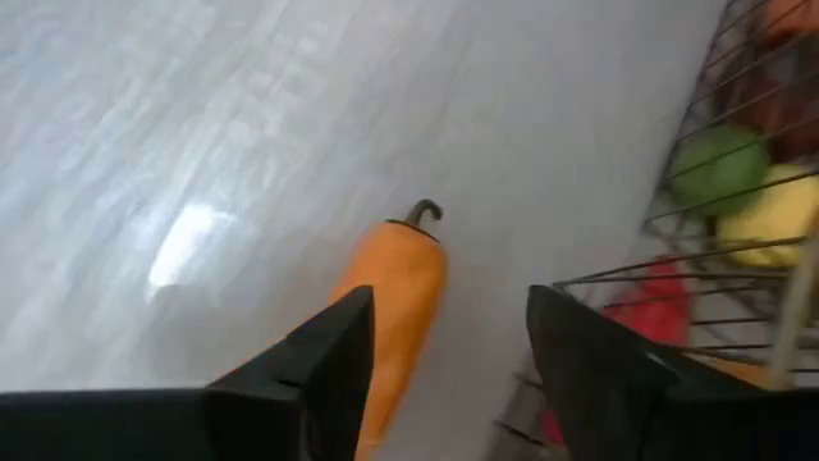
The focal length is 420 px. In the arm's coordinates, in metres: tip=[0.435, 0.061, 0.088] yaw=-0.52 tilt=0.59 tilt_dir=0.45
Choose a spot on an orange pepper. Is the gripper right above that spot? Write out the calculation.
Orange pepper: at (394, 299)
Going straight down, the gripper lands at: (394, 301)
Gap right in the image: about 0.001 m
Gap up in the image: about 0.000 m
Image right, in the arm's axes = (cos(yaw), sin(yaw)) = (cos(-0.52), sin(-0.52)) = (0.868, -0.497)
Image up, in the arm's axes = (-sin(yaw), cos(yaw)) = (0.497, 0.868)
Move = gap right * image right + gap up * image up = 0.001 * (0.868, -0.497) + 0.000 * (0.497, 0.868) = (0.001, 0.000) m
Goal = tip + move = (0.435, 0.061) + (0.001, 0.000) = (0.436, 0.061) m
Length of the move = sqrt(0.001^2 + 0.000^2) = 0.001 m
Lined up (within 0.02 m)? 0.001 < 0.02, so yes
